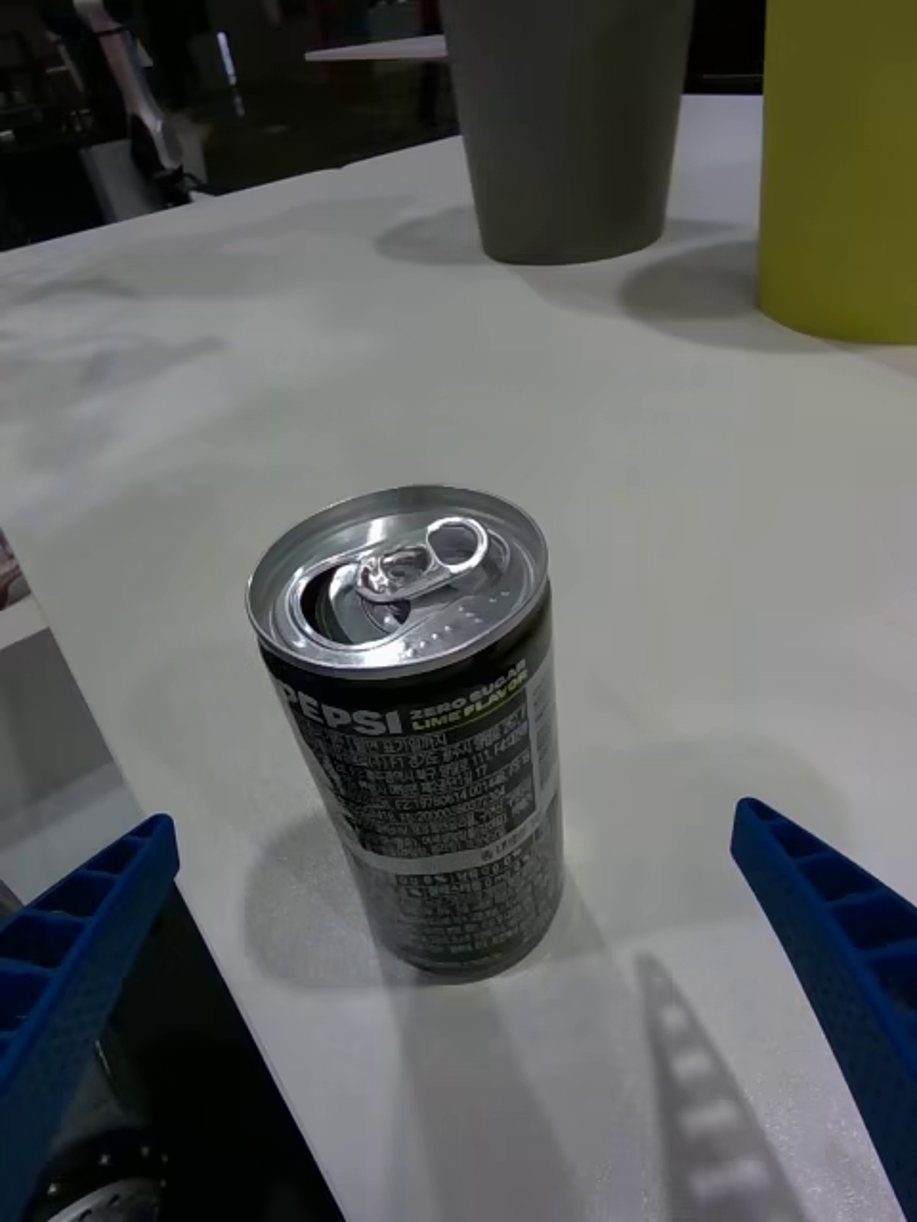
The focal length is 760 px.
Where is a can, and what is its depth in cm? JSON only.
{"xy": [415, 669], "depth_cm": 11.1}
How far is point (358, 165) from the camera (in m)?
1.064
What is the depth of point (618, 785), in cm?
21.2
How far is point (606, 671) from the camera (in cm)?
24.7
